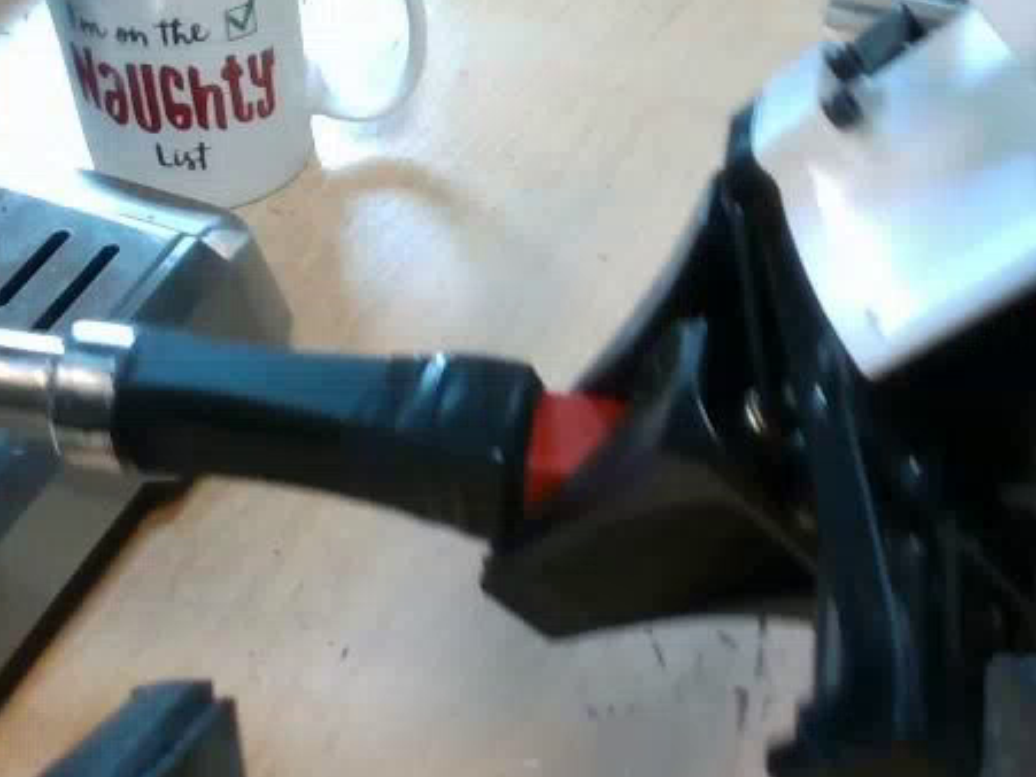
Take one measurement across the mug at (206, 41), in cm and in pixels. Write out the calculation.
Real size ≈ 12.0 cm
Edge pixels: (63, 41), (426, 41)
Size in the image = 426 - 63 = 363 px
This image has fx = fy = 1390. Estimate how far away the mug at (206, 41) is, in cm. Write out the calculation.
Distance from the camera = focal length · real size / size in the image = 1390 · 12.0 / 363 = 46.0 cm
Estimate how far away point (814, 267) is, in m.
0.173
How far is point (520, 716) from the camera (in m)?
0.364
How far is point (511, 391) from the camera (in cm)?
23.2
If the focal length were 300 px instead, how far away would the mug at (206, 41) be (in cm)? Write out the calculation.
Distance from the camera = focal length · real size / size in the image = 300 · 12.0 / 363 = 9.9 cm
